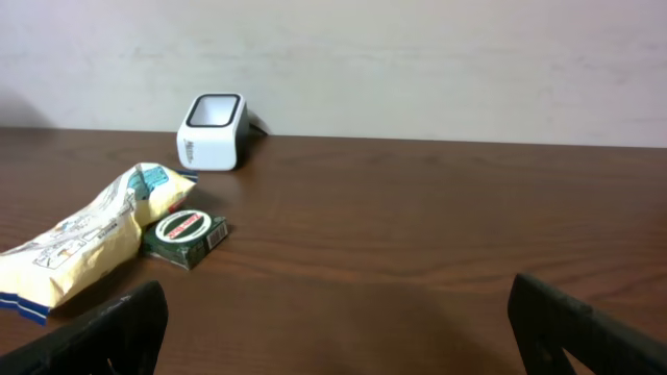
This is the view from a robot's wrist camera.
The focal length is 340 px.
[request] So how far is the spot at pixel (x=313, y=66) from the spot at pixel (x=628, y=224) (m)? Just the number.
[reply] 0.470
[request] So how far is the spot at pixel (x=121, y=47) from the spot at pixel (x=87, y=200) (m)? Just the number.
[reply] 0.292
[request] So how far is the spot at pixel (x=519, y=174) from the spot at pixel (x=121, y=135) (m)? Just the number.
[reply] 0.695
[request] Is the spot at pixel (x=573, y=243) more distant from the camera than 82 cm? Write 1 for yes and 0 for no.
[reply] 0
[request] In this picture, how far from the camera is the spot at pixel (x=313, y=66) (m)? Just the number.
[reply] 0.553
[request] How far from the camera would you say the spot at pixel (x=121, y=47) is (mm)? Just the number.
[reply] 580
